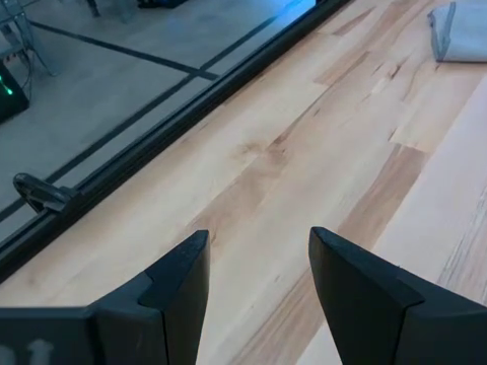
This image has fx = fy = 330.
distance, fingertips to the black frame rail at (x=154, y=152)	26.2 cm
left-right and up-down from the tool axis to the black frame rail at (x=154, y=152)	left by 8.9 cm and down by 3.1 cm
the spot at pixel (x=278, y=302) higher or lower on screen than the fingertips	lower
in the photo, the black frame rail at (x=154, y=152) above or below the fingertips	above
